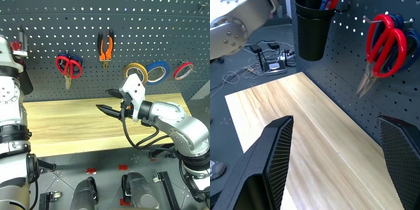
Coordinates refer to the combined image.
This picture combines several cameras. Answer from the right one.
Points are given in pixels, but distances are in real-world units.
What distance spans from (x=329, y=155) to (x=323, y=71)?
280mm

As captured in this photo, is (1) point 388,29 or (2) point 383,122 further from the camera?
(1) point 388,29

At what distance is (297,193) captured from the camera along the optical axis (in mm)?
327

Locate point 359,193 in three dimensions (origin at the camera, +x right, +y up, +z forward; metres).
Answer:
(0.084, -0.166, 0.324)

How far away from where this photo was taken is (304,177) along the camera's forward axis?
35.1cm

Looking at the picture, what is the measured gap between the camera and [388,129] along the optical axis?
90mm

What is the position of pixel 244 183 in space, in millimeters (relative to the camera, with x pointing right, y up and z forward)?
(-24, -26, 58)

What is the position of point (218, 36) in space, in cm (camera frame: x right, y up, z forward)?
(-12.3, 8.8, 22.0)

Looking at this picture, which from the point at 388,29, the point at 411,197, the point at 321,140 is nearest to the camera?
the point at 411,197

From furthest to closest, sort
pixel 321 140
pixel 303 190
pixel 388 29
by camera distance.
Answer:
pixel 321 140 > pixel 303 190 > pixel 388 29

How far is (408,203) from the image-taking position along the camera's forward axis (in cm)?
7.0

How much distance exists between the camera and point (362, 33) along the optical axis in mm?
334

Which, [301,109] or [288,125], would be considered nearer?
[288,125]

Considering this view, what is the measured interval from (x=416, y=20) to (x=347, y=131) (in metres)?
0.28

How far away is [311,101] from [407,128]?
0.45 m

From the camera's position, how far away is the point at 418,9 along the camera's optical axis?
0.23m

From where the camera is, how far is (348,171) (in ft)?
1.17

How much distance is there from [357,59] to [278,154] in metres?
0.35

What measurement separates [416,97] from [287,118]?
26.6cm

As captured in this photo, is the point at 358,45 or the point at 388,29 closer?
the point at 388,29

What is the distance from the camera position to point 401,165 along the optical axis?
0.07m

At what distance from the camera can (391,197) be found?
1.048 feet

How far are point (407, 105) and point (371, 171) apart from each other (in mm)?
153
